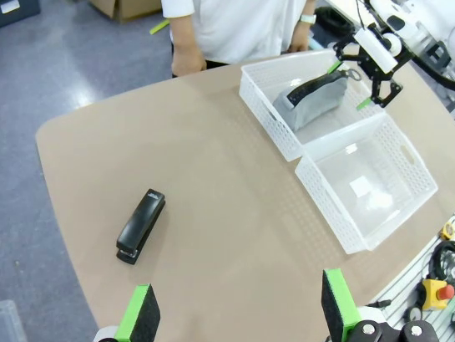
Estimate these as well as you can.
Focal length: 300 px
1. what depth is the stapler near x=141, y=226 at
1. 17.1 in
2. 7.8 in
1. 17.1 in
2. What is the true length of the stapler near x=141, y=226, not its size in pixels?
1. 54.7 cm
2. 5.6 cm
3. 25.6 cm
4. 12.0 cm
4. 12.0 cm
